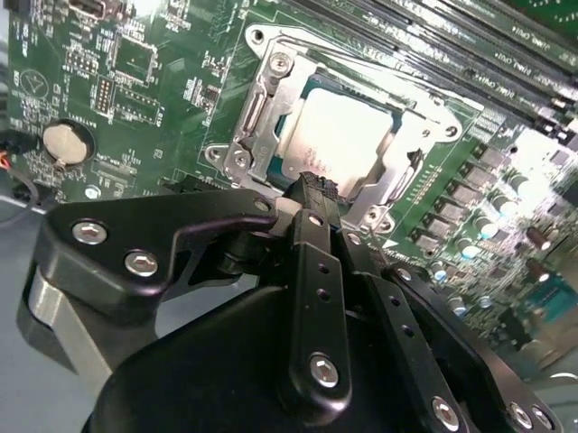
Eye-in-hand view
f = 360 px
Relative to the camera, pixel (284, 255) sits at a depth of 104 millimeters.
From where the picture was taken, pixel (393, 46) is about 143 millimeters away.
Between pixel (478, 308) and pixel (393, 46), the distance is 162 millimeters.
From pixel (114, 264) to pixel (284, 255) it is 50 millimeters.
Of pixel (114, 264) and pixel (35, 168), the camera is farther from pixel (35, 168).
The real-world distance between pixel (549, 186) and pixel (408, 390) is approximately 156 millimeters.
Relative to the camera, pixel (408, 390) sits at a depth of 68 millimeters.
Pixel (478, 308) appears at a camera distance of 216 millimeters.
